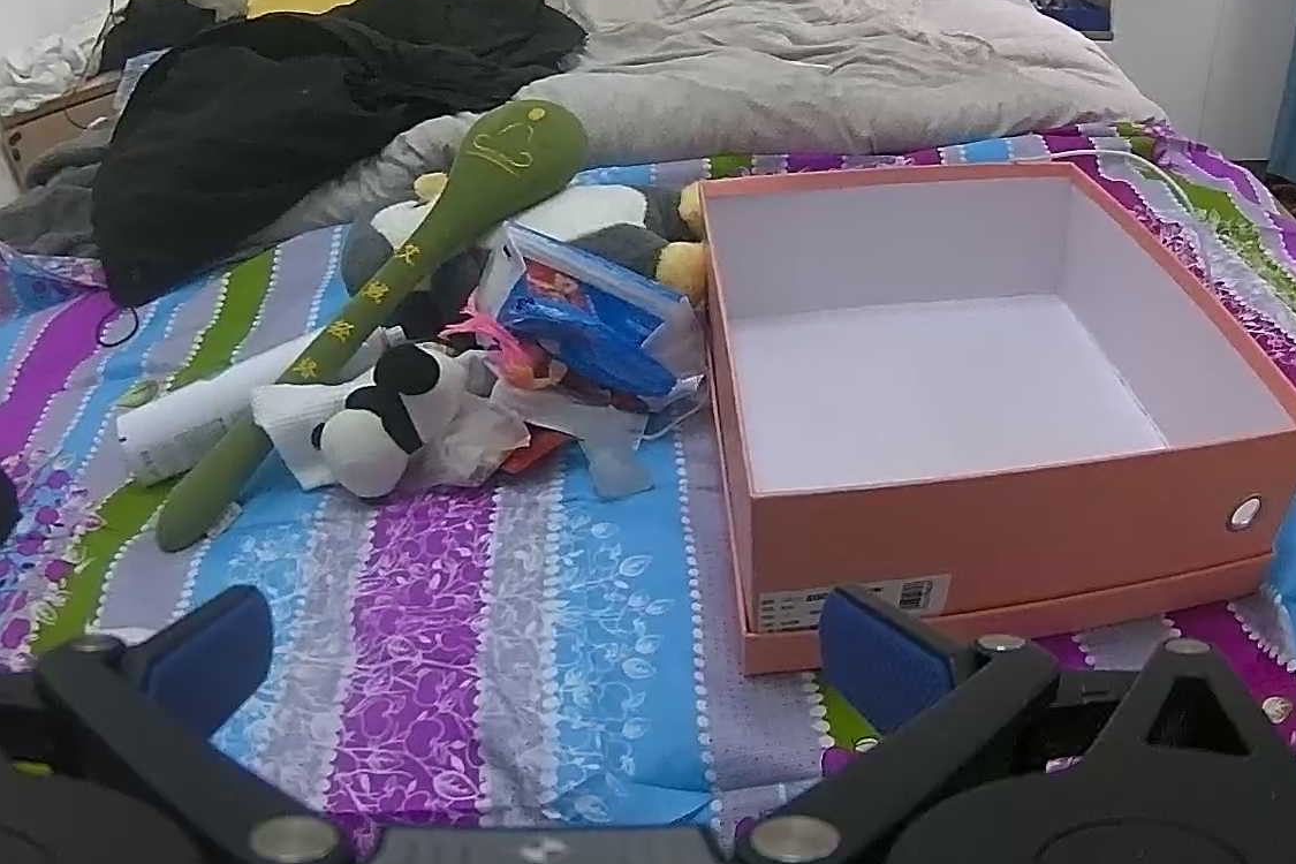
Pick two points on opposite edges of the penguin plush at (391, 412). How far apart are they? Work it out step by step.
True size ~ 5.6 cm
Opposite edges: (361, 385), (426, 445)
Size in pixels = sqrt((426 - 361)**2 + (445 - 385)**2) = 88 px
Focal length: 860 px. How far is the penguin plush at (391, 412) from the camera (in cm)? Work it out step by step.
Depth = focal length * true size / size in pixels = 860 * 5.6 / 88 = 54.7 cm
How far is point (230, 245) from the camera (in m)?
0.854
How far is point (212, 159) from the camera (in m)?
0.803
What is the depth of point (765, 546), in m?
0.352
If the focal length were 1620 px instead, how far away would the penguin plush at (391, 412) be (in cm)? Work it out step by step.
Depth = focal length * true size / size in pixels = 1620 * 5.6 / 88 = 103.1 cm
